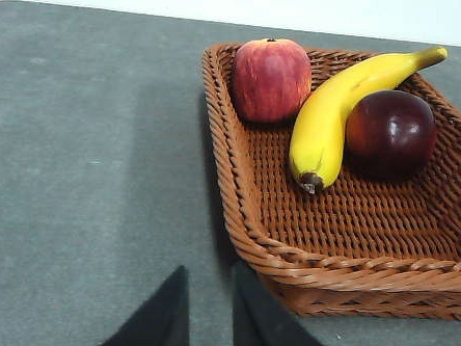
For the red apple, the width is 66 millimeters.
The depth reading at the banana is 372 millimeters.
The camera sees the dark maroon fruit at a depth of 334 millimeters.
